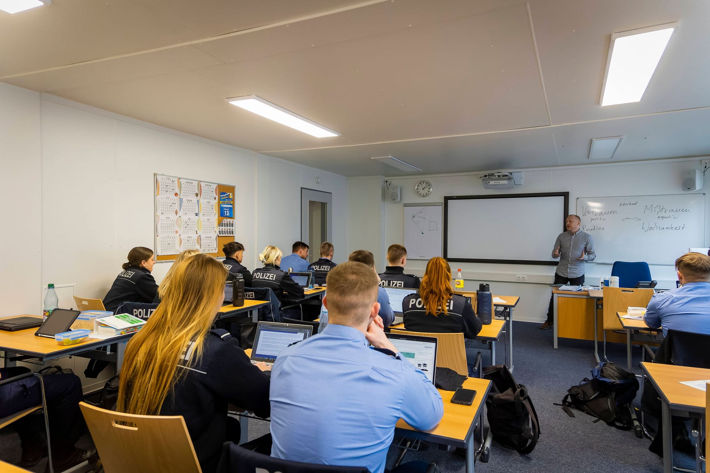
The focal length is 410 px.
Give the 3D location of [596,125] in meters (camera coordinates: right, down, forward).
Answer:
(2.52, -1.16, 4.32)

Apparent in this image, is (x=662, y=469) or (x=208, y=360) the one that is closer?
(x=208, y=360)

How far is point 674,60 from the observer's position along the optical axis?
2.71 meters

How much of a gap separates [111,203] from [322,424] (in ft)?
12.2

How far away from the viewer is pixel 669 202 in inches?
242

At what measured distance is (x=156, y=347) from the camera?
144 centimetres

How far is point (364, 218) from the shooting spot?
26.6 feet

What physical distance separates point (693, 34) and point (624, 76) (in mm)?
586

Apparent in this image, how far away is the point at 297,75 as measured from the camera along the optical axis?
3.02 m

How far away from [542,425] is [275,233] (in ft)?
14.2

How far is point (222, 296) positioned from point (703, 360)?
9.43 feet

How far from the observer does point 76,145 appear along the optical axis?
145 inches

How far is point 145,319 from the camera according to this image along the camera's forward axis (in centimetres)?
318

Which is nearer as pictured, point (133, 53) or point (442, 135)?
point (133, 53)

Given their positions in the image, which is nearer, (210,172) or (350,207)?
(210,172)

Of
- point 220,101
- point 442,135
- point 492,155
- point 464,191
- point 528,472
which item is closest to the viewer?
point 528,472

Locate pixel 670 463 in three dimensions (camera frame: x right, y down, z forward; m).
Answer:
(1.57, 1.13, 2.05)

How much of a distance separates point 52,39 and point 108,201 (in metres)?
1.80

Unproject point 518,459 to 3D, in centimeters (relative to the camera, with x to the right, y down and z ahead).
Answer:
(106, 145, 269)

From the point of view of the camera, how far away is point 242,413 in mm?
2129

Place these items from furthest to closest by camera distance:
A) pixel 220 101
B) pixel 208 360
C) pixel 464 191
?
1. pixel 464 191
2. pixel 220 101
3. pixel 208 360

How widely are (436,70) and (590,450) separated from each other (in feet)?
9.24

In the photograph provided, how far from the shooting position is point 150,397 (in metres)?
1.40
